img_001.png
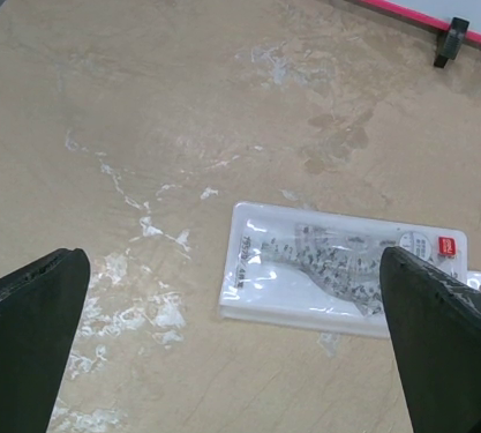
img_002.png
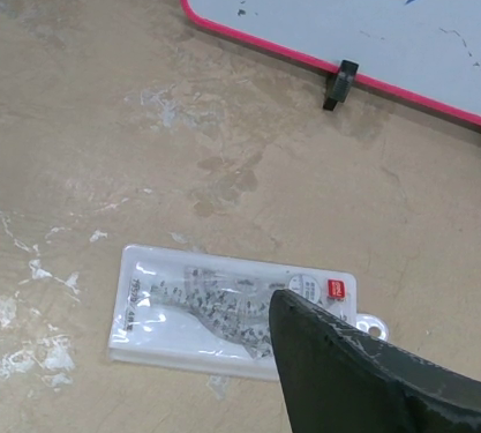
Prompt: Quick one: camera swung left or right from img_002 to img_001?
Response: Left

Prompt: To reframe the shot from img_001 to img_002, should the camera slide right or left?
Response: Right

